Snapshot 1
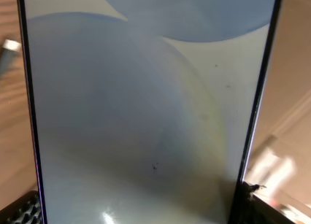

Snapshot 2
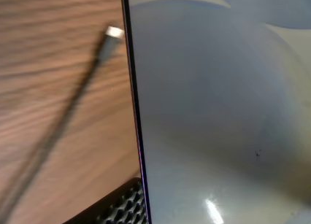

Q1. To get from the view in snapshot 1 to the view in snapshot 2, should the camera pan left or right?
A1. left

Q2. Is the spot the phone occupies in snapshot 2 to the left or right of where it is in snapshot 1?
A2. right

